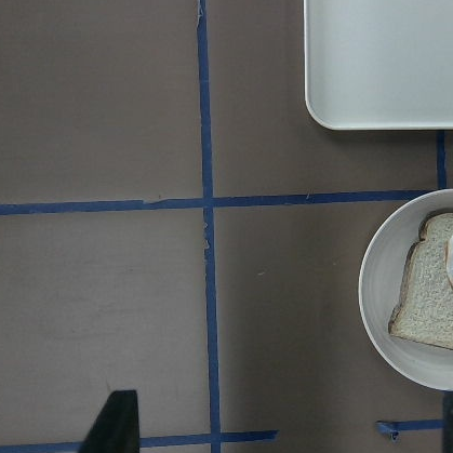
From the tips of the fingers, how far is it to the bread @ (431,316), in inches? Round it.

From the end effector fingertips to the bread @ (431,316) it is 15in.

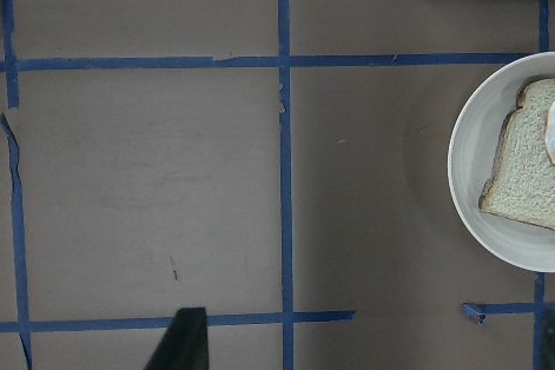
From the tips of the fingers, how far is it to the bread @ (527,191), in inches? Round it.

From the end effector fingertips to the bread @ (527,191) it is 15in.

